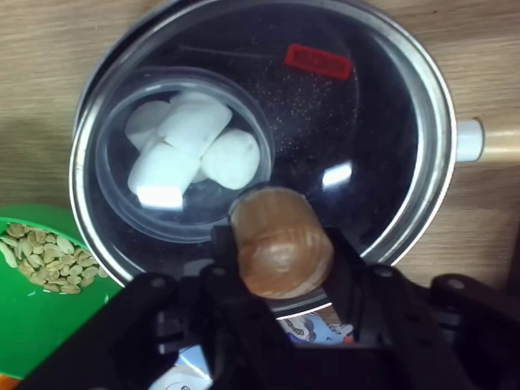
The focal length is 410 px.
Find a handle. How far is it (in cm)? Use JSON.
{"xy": [511, 138], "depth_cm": 18.8}
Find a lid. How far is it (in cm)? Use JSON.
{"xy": [325, 82], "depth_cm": 18.6}
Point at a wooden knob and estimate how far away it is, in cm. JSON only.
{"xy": [285, 254], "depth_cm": 14.8}
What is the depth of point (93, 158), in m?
0.186
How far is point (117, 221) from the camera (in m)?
0.203
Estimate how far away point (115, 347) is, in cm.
9.2
